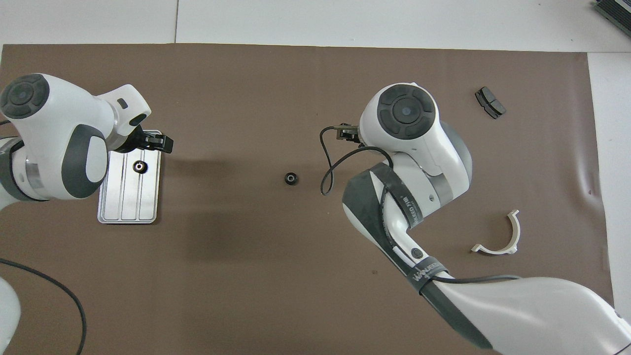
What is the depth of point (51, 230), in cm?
85.3
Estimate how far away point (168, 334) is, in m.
0.819
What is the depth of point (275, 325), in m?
0.827
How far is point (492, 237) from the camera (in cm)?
85.9
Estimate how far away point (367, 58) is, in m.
0.927
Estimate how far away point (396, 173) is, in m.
0.437
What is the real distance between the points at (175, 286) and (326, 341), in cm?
39.5
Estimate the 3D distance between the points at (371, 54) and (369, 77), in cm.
6.4
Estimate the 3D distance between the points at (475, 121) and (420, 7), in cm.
36.4
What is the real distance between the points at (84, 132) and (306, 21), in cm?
66.0
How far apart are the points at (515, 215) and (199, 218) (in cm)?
80.1
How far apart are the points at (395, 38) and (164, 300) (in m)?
0.913
